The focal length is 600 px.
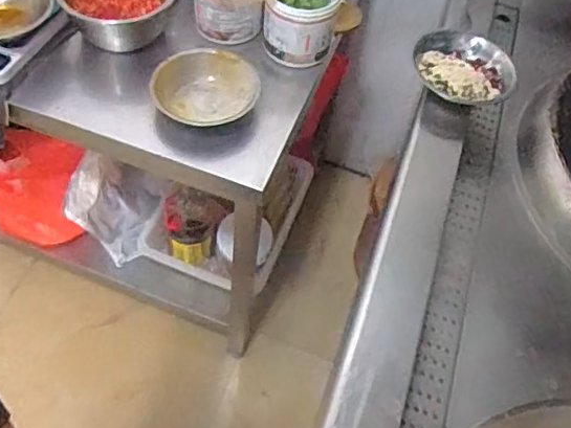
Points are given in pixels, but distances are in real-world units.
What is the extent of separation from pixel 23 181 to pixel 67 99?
57.3 cm

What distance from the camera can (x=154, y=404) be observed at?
1464mm

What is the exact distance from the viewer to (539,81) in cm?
106.2

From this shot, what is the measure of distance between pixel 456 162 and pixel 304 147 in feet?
2.710

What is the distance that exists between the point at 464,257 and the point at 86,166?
30.98 inches

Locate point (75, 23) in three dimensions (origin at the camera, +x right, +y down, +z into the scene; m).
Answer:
(-0.336, -0.306, 0.929)

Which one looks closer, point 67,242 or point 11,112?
point 11,112

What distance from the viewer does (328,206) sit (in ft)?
5.719

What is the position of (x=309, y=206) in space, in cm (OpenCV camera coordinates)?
(6.8, -2.5, 174.8)

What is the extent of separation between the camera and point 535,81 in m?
1.067

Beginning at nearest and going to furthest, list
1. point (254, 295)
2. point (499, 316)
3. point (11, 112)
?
point (499, 316)
point (11, 112)
point (254, 295)

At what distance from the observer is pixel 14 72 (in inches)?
37.24

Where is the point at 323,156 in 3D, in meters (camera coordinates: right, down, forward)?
(0.108, -0.170, 1.742)

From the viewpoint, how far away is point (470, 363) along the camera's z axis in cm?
79.4

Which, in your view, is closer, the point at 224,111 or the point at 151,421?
the point at 224,111

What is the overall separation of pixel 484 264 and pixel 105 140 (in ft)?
1.937

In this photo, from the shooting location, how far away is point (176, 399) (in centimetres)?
148.2

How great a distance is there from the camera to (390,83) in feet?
5.129

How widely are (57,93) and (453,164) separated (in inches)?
25.42

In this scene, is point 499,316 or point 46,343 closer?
point 499,316

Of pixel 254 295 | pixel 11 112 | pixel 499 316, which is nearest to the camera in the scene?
pixel 499 316

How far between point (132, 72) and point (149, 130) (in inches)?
6.44

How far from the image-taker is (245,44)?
1026 mm
